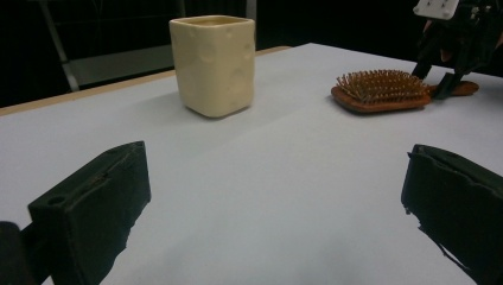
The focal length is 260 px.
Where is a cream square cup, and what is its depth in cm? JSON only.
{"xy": [215, 65], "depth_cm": 28.9}
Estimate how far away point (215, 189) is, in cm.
22.2
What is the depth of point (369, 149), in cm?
27.7
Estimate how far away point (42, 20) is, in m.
1.31
